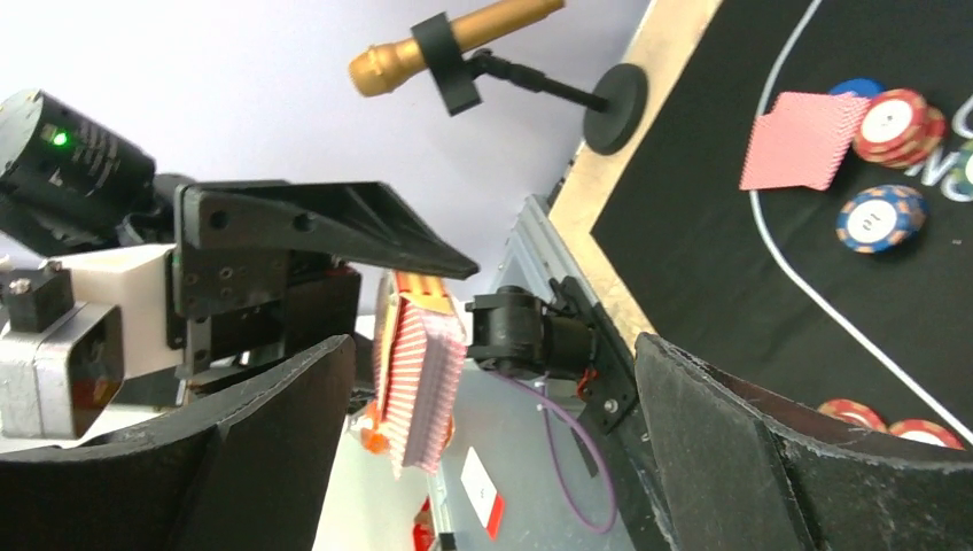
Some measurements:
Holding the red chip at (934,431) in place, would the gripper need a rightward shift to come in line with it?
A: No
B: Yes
B
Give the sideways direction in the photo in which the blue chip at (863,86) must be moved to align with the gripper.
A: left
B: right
A
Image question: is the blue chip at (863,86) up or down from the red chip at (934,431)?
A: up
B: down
A
